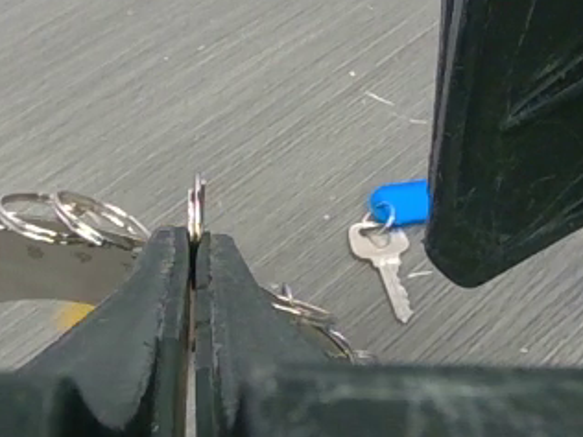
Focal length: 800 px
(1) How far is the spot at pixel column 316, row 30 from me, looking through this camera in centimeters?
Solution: 46.4
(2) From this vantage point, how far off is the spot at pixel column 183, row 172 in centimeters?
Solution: 39.5
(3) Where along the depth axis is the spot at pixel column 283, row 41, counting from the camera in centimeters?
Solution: 45.9
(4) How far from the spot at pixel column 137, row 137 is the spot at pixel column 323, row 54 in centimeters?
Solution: 11.7
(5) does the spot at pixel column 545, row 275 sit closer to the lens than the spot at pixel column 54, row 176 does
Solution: Yes
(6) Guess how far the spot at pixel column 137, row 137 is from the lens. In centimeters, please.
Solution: 41.4
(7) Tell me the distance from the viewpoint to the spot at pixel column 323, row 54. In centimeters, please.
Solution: 45.0
